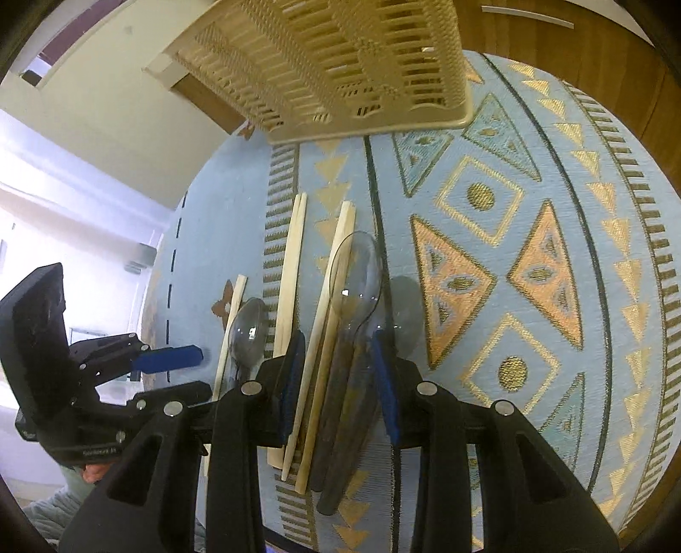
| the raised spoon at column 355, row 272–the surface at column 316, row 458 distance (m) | 0.13 |
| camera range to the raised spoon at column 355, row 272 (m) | 0.16 |
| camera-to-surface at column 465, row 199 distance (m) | 0.14 |
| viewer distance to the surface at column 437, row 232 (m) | 0.15 |
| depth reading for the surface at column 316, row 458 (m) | 0.14 |
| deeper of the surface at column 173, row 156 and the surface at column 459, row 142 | surface at column 173, row 156 |
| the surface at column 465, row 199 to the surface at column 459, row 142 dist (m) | 0.05 |
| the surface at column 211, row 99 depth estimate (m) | 0.45 |
